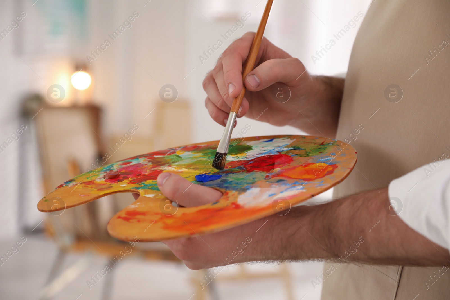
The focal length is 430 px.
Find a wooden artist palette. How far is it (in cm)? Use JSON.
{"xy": [240, 185], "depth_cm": 48.3}
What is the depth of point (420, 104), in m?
0.53
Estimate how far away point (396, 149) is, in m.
0.56
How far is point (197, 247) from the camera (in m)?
0.54
